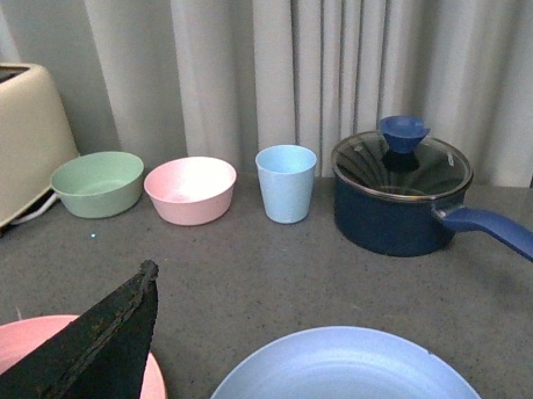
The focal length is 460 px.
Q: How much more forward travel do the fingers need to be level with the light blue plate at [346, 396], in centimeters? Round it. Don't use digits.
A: sixteen centimetres
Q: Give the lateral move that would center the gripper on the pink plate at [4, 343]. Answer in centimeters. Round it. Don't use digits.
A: left twenty-seven centimetres
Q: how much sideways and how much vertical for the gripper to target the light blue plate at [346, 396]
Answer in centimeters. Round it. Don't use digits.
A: right two centimetres, down twenty-seven centimetres
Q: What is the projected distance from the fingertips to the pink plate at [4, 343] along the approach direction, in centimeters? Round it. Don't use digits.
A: nineteen centimetres
